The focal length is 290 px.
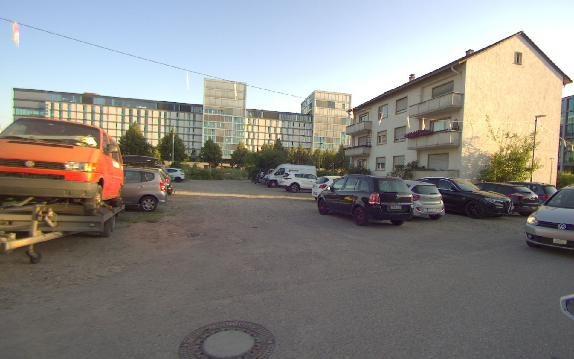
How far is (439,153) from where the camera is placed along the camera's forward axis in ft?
80.3

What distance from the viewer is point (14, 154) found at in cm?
481

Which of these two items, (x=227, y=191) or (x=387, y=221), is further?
(x=227, y=191)

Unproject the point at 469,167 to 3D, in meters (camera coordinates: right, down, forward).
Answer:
(13.70, -1.03, 22.39)

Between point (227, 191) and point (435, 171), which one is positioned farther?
point (435, 171)

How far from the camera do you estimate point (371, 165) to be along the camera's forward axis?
1341 inches

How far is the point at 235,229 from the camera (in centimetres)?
797

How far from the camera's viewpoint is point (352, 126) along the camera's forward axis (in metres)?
36.7

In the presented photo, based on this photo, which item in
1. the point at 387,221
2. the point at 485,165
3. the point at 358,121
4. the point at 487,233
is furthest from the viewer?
the point at 358,121

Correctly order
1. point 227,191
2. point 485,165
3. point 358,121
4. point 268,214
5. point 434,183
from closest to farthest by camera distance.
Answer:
point 268,214 → point 434,183 → point 227,191 → point 485,165 → point 358,121

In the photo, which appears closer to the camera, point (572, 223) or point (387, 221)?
point (572, 223)

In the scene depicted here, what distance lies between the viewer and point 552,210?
6.90 metres

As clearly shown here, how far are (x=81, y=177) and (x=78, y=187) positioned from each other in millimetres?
165

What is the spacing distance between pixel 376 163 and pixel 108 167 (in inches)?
1190

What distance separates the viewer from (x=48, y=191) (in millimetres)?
5017

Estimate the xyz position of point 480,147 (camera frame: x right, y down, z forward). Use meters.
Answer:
(14.66, -2.51, 22.57)

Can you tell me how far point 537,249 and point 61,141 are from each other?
33.8ft

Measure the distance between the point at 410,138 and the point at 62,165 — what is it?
2589 centimetres

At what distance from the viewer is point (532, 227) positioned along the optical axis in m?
7.07

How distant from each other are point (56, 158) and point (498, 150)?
27.1 m

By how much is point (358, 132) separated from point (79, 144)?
3531 cm

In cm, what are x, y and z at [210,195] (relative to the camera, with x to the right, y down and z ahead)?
(-430, 73, 1618)

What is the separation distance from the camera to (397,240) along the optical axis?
289 inches
